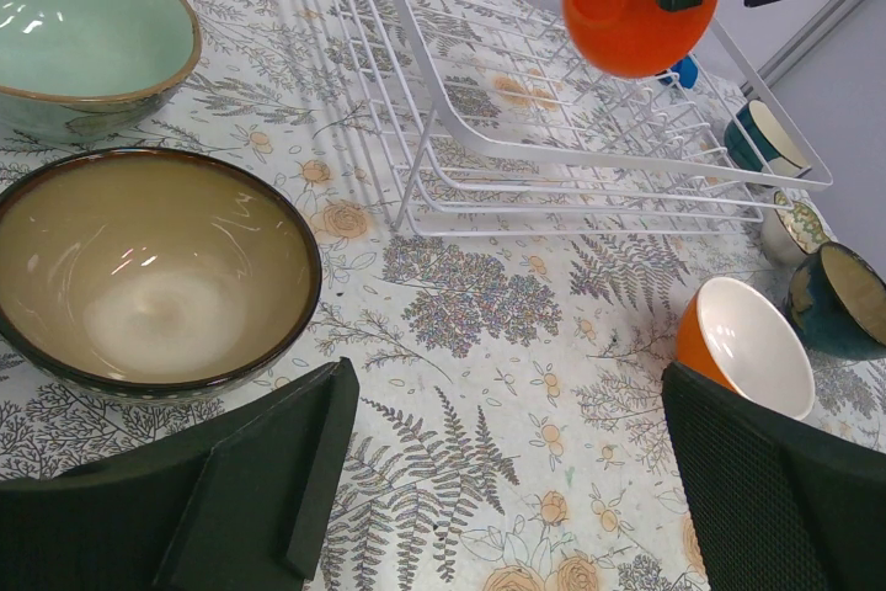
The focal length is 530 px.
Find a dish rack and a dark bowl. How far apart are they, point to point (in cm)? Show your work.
Dish rack: pixel (473, 99), depth ≈ 46.6 cm
Dark bowl: pixel (846, 317), depth ≈ 47.2 cm
Offset across the image ≈ 38.6 cm
Depth offset = 47.2 − 46.6 = 0.6 cm
Distance = √(offset across the image² + depth offset²) = √(38.6² + 0.6²) = 38.6 cm
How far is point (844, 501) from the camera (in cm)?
6.7
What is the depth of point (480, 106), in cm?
46.5
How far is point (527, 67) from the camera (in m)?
0.54
